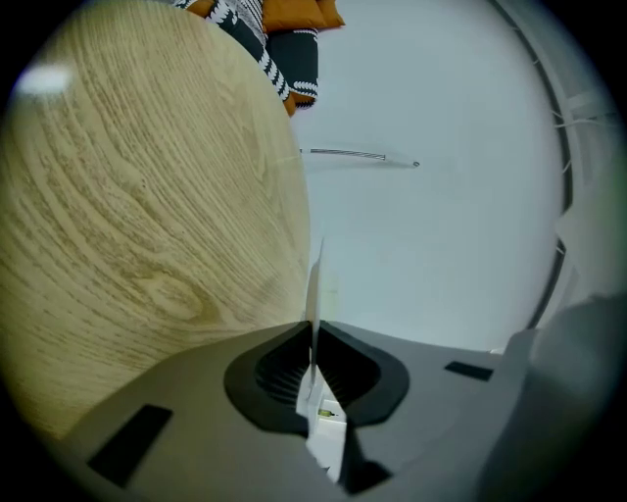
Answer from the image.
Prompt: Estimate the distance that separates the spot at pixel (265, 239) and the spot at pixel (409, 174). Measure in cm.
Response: 71.2 centimetres

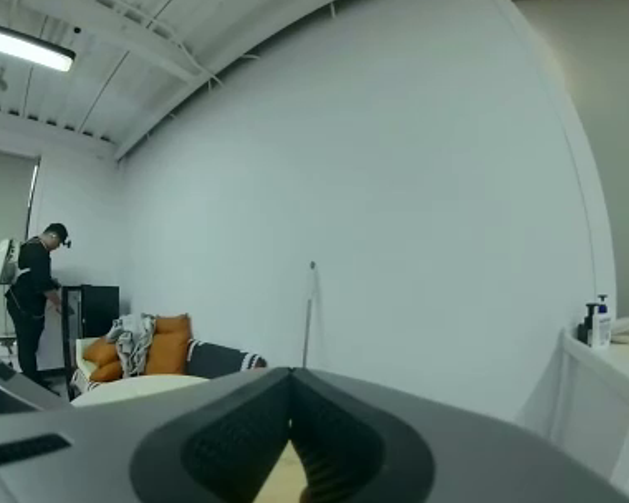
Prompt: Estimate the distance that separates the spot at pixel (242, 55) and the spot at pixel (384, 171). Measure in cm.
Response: 144.6 centimetres

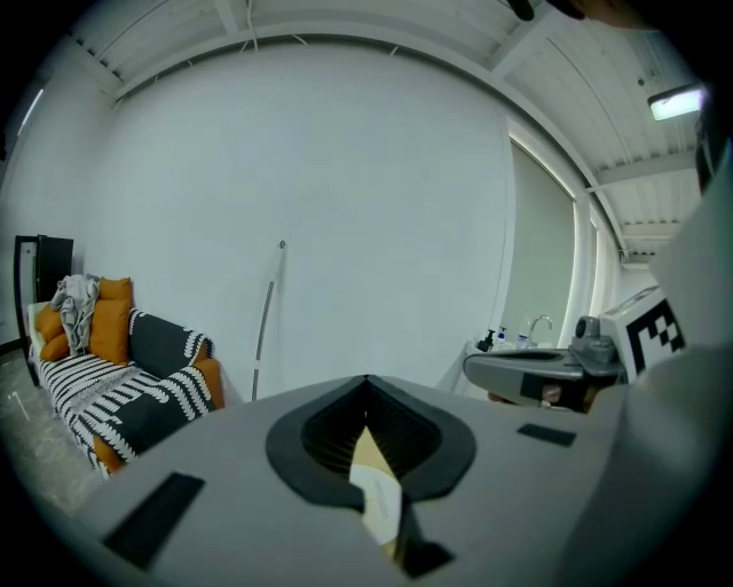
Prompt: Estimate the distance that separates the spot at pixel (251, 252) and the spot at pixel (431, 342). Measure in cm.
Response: 92.3 centimetres

